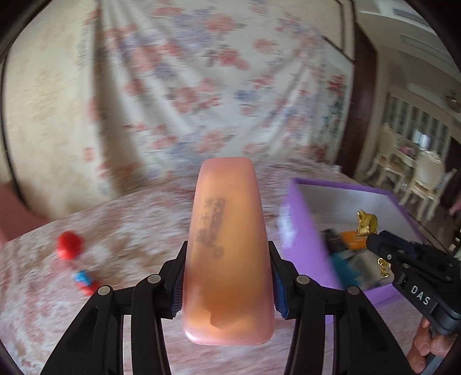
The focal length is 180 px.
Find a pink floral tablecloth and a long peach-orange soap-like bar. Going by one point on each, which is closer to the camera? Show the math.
Pink floral tablecloth: at (129, 231), depth ≈ 34.3 cm
Long peach-orange soap-like bar: at (228, 247), depth ≈ 9.3 cm
Depths: 9.3 < 34.3
Closer: long peach-orange soap-like bar
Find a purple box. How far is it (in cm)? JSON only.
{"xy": [302, 231], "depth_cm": 24.3}
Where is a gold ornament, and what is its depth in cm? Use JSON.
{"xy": [366, 222], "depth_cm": 13.9}
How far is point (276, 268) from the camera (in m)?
0.085
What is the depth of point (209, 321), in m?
0.070
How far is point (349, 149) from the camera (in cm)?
169.8
